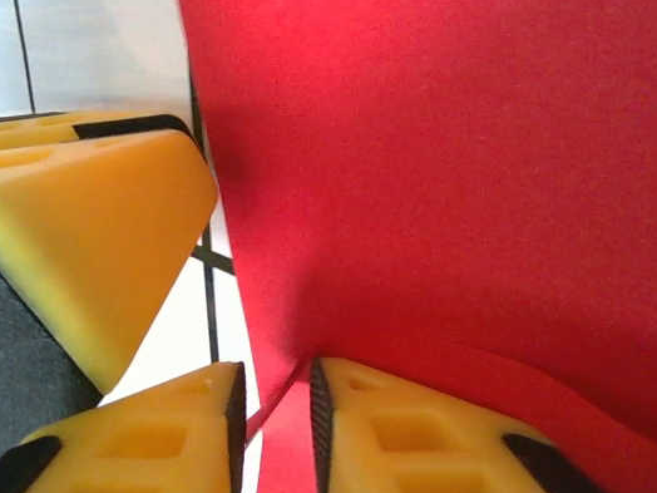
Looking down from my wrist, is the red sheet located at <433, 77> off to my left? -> no
